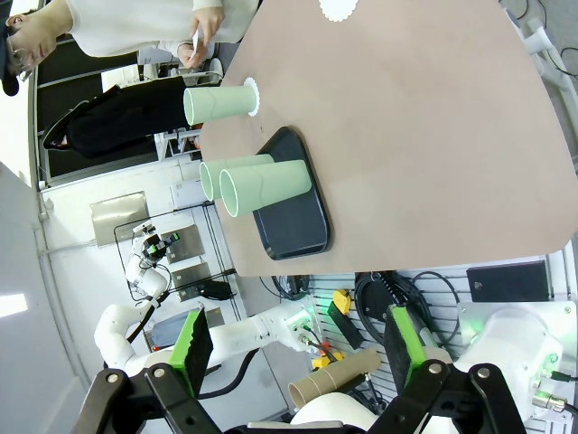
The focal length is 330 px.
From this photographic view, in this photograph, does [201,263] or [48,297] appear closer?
[48,297]

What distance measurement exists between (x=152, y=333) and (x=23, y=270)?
6.195 feet

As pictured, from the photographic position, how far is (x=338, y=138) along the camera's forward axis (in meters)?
0.517

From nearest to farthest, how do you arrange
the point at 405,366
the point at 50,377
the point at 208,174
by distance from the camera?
the point at 405,366, the point at 208,174, the point at 50,377

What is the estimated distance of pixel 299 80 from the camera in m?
0.565

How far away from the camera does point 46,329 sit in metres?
2.798

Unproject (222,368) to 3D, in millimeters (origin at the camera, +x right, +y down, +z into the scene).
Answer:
(-931, 1958, 4131)

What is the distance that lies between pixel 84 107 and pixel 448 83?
8.716 ft

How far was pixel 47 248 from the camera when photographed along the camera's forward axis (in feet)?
11.416

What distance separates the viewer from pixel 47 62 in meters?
3.541

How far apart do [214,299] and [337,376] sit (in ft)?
12.025

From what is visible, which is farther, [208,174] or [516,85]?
[208,174]

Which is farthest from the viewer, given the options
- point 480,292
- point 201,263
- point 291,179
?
point 201,263

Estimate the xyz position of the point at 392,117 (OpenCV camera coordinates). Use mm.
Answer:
(136, -145, 406)

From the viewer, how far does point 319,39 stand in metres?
0.481

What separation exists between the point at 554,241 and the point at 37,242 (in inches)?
179.17

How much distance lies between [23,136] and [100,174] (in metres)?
1.295

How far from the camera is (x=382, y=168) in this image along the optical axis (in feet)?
1.476

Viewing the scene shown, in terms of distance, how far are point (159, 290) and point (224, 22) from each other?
988 millimetres

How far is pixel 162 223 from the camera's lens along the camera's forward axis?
4215 mm

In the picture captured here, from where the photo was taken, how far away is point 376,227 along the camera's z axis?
0.497m

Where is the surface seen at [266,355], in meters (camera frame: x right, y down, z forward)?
(-0.344, 1.893, 4.497)

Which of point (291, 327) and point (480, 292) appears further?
point (291, 327)
